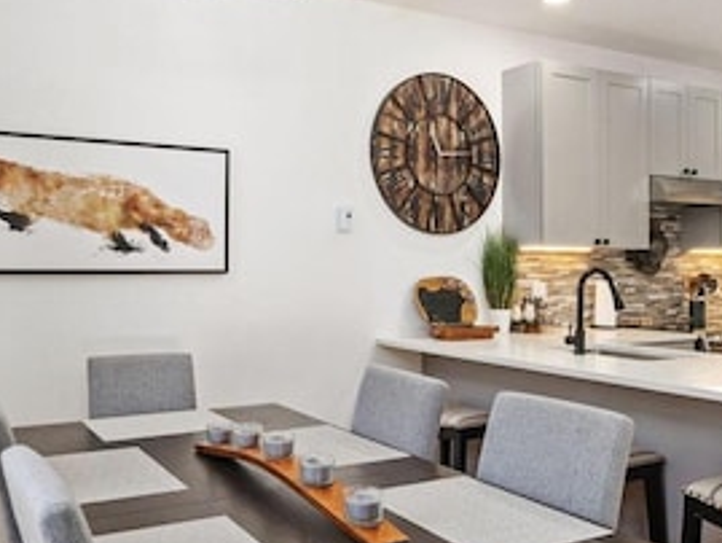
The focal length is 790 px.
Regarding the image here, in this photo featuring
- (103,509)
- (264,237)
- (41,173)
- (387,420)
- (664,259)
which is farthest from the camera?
(664,259)

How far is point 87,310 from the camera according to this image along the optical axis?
10.6ft

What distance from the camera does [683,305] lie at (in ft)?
18.0

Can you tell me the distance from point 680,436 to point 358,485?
162 cm

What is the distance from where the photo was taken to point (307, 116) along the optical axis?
3872mm

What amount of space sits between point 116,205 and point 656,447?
237 centimetres

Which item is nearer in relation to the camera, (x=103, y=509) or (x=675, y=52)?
(x=103, y=509)

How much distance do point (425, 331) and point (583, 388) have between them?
1.10m

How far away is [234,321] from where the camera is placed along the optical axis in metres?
3.63

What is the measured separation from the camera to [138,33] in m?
3.38

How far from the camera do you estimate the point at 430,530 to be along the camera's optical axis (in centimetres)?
157

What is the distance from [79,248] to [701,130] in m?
3.90

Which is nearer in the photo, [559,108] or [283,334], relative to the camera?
[283,334]

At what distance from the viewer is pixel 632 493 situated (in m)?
3.13

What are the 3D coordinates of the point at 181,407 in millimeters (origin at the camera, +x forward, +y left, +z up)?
(2887, 685, -512)

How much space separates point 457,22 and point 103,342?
2.60 metres

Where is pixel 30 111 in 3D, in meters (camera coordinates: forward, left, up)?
(3.12, 1.36, 0.65)

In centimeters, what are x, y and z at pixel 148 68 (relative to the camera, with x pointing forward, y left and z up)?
(340, 95, 89)

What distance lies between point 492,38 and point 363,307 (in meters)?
1.75

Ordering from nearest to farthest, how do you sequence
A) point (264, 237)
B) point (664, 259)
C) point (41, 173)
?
point (41, 173) < point (264, 237) < point (664, 259)

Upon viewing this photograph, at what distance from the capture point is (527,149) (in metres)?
4.47

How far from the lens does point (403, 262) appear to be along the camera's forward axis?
421 cm

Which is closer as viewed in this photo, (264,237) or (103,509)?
(103,509)
